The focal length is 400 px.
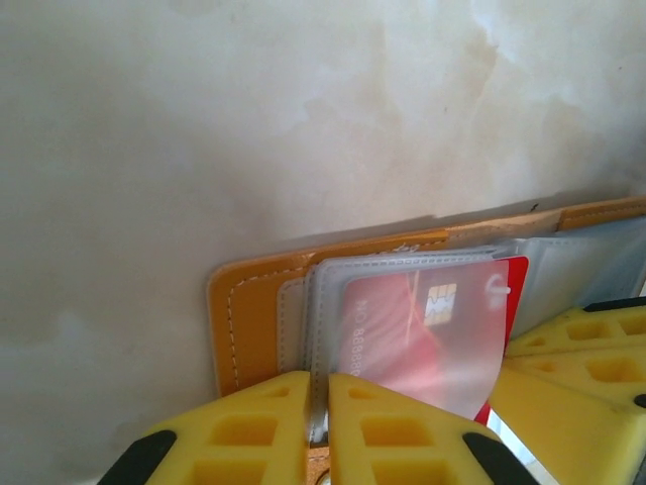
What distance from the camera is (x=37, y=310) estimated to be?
66mm

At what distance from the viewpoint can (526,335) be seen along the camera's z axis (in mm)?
120

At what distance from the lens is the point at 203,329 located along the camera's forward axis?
81 mm

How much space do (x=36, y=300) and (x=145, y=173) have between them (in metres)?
0.028

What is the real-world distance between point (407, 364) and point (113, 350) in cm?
6.6

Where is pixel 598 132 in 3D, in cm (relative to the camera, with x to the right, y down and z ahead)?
(8.3, -3.3, 11.6)

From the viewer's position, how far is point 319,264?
0.273ft

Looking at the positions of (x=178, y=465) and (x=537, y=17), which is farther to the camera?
(x=537, y=17)

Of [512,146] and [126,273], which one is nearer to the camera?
[126,273]

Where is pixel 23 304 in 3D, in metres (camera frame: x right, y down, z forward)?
(-0.048, 0.010, 0.065)

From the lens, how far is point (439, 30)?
0.266 feet

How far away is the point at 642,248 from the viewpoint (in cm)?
12.9

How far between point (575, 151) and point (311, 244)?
0.086 metres

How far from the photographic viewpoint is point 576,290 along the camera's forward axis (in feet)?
0.403

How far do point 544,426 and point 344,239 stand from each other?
0.073m

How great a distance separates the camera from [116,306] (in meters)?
0.071

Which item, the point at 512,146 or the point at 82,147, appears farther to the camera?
the point at 512,146

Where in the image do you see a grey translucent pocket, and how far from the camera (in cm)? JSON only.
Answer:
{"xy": [321, 293], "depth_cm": 8.3}
